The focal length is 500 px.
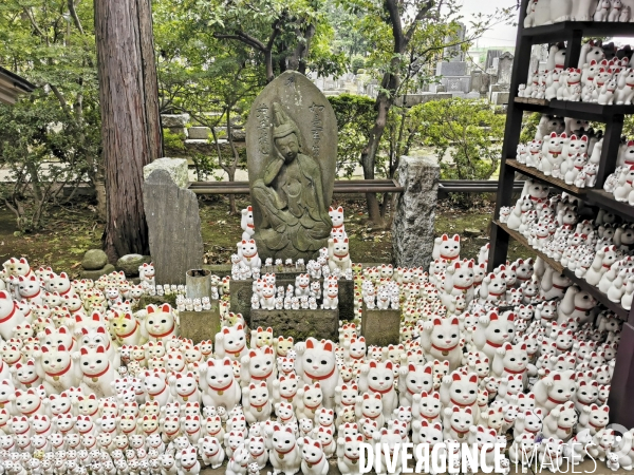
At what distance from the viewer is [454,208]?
9320mm

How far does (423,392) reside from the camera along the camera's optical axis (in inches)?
141

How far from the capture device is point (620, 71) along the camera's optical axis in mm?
3656

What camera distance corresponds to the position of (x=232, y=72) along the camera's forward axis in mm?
8258

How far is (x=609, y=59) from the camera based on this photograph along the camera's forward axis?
158 inches

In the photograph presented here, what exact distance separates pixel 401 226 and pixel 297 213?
172 cm

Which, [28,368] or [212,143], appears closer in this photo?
[28,368]

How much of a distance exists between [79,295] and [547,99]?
5.16m

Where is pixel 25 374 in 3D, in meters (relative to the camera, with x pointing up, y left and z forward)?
(-1.07, 2.27, 3.87)

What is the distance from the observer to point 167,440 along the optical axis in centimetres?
356

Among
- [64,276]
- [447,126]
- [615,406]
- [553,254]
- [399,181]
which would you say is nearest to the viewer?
[615,406]

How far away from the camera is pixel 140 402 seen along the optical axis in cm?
392

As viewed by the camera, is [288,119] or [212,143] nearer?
[288,119]

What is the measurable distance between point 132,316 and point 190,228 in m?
1.28

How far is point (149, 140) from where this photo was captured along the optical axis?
21.9ft

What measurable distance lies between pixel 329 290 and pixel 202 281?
125 cm

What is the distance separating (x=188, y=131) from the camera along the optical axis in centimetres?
1119

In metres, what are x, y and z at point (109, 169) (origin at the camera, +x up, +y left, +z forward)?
(0.90, 2.76, 6.58)

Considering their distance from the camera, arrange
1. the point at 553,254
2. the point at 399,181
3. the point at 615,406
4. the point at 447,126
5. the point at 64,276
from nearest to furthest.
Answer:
the point at 615,406 → the point at 553,254 → the point at 64,276 → the point at 399,181 → the point at 447,126

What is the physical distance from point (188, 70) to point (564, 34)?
19.2 feet

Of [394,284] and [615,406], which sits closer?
[615,406]

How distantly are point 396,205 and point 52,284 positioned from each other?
4.24 meters

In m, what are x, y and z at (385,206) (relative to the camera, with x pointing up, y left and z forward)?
(0.54, -1.18, 8.56)
